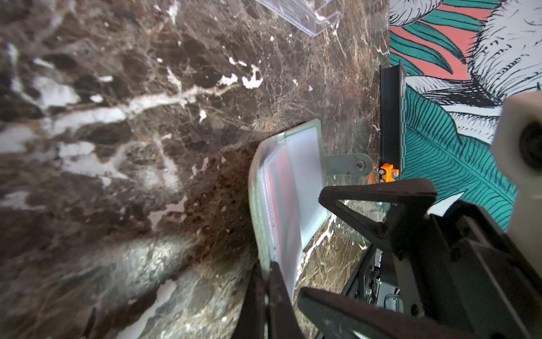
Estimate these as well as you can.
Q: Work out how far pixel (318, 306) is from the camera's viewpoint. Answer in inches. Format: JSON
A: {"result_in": 3.6}
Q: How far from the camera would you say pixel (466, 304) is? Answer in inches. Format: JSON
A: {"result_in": 3.6}
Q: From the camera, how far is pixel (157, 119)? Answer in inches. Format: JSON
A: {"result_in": 3.5}
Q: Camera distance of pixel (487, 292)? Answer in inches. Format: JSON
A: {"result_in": 3.3}
